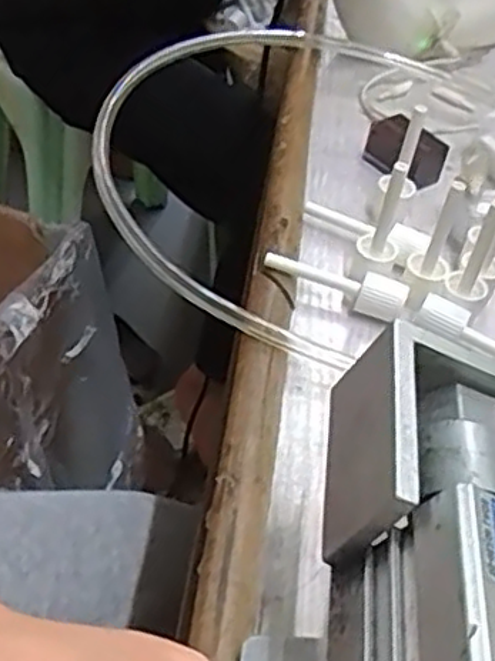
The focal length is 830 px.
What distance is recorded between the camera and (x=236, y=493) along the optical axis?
0.288 meters

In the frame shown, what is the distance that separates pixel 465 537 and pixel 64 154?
93.2 centimetres

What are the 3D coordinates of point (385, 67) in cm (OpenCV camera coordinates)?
(8.6, -16.4, 51.2)

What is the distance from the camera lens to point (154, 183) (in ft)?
4.963

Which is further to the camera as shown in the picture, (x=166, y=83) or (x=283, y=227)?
(x=166, y=83)

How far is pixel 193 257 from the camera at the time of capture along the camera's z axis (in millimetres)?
1500

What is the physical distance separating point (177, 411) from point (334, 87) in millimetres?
646

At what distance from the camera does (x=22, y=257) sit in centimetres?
81.0

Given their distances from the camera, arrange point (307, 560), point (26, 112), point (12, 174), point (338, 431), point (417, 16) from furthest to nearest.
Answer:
point (12, 174) > point (26, 112) > point (417, 16) > point (307, 560) > point (338, 431)

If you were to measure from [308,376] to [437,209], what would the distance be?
0.148 metres

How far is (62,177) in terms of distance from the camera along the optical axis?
3.460 feet

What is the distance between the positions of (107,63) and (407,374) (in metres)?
0.759

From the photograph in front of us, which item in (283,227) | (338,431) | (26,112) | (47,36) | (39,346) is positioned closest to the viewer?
(338,431)

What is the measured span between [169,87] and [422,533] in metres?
0.774

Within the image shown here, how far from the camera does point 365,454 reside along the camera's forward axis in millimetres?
219

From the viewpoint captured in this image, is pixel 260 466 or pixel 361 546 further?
pixel 260 466

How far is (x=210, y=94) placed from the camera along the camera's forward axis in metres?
0.904

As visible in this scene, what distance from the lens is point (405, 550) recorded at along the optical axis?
200mm

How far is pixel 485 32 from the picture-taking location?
0.571m

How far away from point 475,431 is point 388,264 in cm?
15.5

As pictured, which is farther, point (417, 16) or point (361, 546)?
point (417, 16)

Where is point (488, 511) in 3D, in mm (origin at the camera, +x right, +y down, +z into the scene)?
(54, 40, 189)

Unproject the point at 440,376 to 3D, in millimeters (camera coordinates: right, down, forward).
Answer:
(56, 13, 242)
